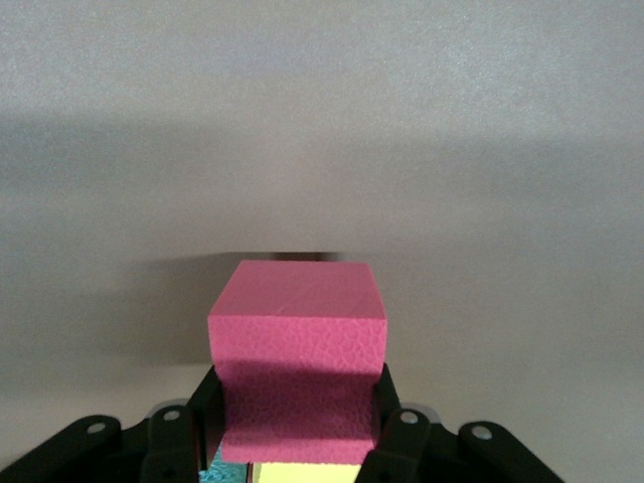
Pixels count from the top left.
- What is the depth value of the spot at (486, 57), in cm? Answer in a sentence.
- Relative to the camera, the spot at (486, 57) sits at a depth of 18 cm.
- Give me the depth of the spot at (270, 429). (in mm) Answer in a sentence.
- The camera sees the spot at (270, 429) at a depth of 140 mm.
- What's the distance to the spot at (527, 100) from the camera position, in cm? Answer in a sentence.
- Looking through the camera, the spot at (527, 100) is about 19 cm away.
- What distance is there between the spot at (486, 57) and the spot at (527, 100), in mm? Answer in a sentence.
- Measured point to point, the spot at (486, 57) and the spot at (527, 100) are 31 mm apart.
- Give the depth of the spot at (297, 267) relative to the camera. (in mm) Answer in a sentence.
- The distance from the camera to the spot at (297, 267) is 176 mm.
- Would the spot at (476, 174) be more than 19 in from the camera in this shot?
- no
